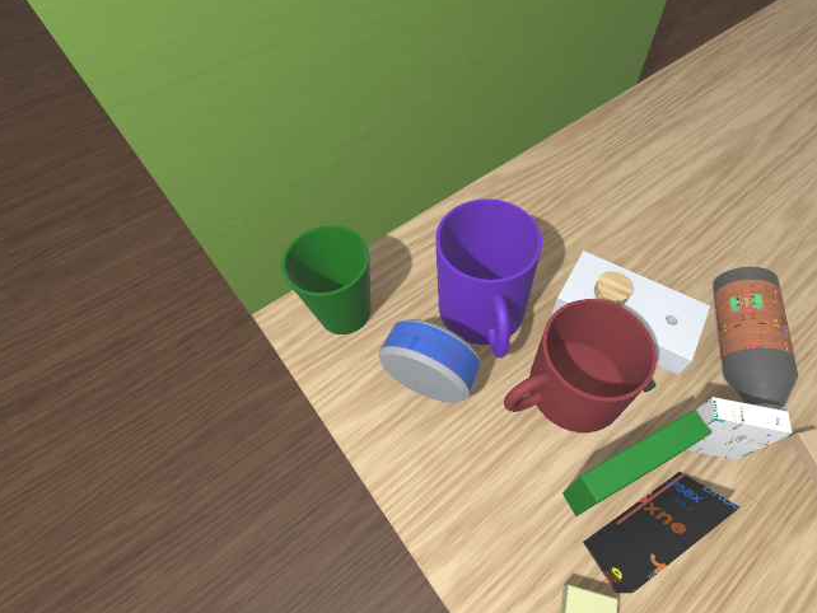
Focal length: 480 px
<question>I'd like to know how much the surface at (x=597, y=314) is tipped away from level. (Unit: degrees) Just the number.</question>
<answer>90</answer>
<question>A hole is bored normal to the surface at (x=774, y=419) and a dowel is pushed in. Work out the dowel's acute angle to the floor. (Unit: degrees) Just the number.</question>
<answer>90</answer>
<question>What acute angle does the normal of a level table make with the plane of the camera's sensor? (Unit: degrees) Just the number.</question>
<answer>59</answer>
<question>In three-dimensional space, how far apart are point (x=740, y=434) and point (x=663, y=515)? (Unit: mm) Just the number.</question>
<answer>85</answer>
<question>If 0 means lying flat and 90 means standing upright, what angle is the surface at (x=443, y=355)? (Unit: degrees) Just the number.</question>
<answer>23</answer>
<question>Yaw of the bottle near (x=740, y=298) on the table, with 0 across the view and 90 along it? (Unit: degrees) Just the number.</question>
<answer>76</answer>
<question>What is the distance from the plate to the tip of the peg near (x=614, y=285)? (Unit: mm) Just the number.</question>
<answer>13</answer>
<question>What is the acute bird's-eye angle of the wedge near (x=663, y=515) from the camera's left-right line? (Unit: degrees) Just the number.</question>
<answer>28</answer>
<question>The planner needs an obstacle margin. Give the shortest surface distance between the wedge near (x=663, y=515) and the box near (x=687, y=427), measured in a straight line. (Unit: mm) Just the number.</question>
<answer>11</answer>
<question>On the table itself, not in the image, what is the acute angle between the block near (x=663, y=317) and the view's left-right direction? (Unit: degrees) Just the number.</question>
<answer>33</answer>
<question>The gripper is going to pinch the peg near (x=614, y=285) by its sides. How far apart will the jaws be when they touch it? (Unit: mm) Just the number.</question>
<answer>33</answer>
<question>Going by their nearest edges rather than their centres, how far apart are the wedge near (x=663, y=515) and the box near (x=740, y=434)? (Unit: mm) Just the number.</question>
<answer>19</answer>
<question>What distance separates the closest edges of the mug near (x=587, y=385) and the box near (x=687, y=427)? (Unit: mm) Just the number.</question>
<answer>27</answer>
